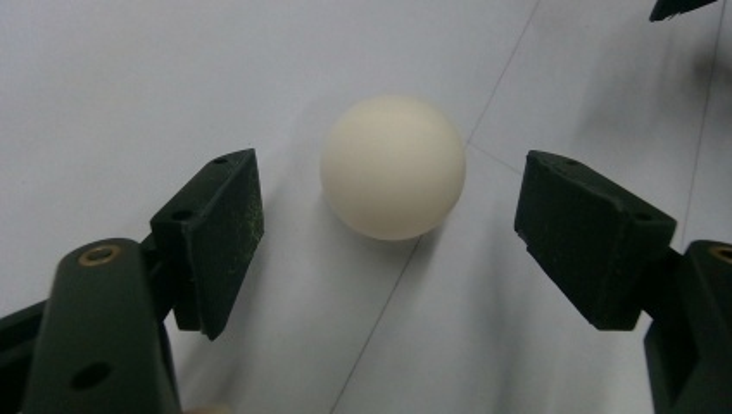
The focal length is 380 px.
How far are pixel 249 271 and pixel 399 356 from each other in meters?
0.049

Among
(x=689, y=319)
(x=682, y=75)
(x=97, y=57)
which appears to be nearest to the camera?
(x=689, y=319)

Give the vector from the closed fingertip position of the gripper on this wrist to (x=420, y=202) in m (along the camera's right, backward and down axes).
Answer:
(0.009, 0.015, 0.004)

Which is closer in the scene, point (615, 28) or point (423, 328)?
point (423, 328)

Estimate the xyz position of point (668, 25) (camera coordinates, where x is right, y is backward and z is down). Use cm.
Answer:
(15.9, -19.5, -9.6)

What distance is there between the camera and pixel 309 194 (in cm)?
11.9

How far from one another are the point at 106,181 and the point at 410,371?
0.103 metres

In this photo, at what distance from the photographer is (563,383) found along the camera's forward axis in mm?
115

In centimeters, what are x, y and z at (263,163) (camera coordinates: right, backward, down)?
(-3.3, -12.0, -1.4)

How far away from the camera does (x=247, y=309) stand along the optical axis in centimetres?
10.3

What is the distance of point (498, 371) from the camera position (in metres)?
0.112

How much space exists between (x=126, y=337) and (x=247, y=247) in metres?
0.043

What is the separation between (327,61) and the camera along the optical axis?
0.140 m

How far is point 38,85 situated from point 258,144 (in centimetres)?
6.7

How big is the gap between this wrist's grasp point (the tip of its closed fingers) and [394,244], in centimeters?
2.1

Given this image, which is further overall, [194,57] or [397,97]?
[194,57]

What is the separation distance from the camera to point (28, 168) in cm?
10.4

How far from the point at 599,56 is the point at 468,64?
2.83 inches

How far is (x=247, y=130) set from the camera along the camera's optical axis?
4.82 inches

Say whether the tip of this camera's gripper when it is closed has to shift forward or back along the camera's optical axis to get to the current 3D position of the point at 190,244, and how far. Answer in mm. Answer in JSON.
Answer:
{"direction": "back", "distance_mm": 38}

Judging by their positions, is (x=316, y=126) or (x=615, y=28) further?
(x=615, y=28)

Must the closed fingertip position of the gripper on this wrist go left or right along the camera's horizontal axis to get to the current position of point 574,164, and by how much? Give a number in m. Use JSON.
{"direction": "right", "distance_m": 0.050}

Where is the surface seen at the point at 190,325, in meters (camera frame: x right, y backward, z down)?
(-0.037, -0.078, 0.025)

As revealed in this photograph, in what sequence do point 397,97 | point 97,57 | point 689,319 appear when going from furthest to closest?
point 97,57
point 397,97
point 689,319

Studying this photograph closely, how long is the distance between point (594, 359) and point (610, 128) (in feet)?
0.320

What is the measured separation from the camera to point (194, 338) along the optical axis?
98 millimetres

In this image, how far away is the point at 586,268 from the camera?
84 millimetres
